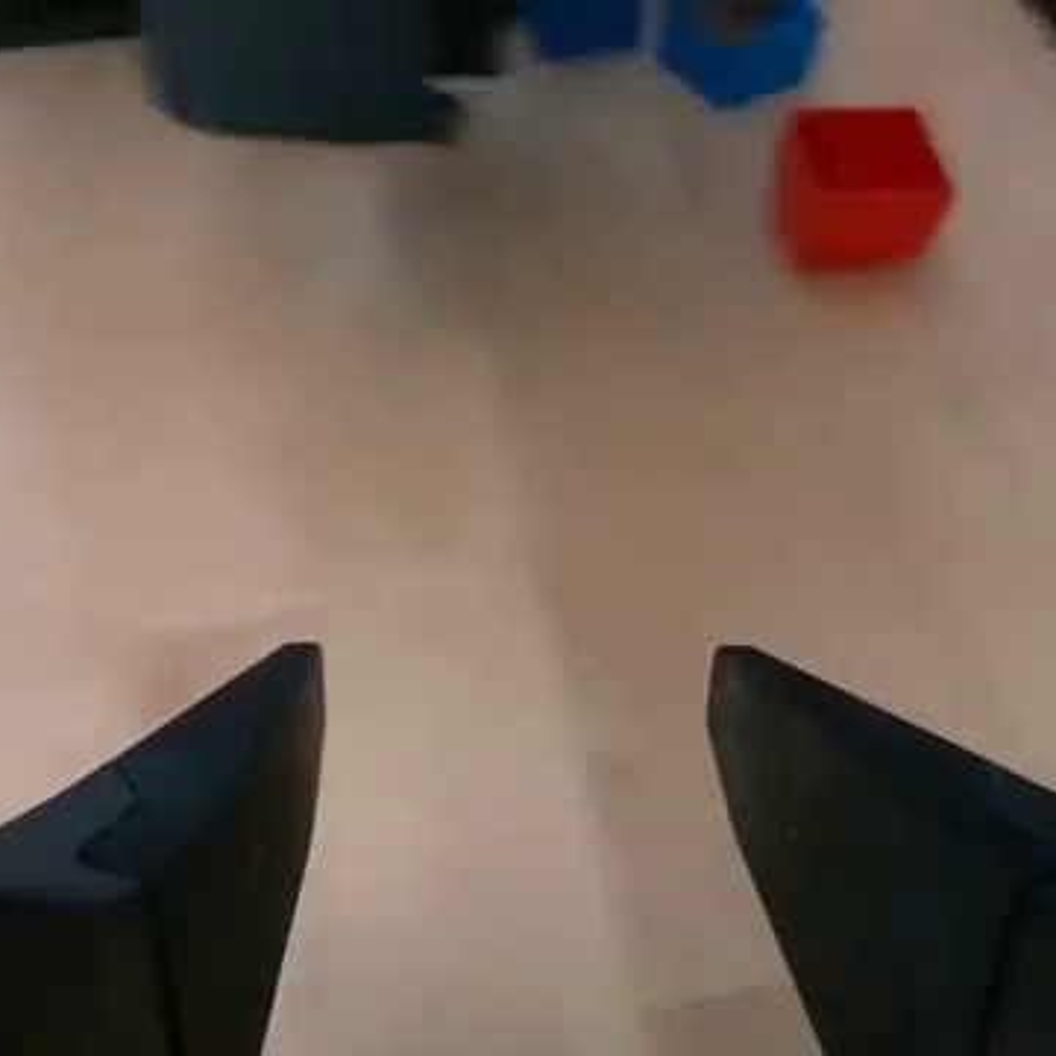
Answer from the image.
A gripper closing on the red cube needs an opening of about 1.5 inches.
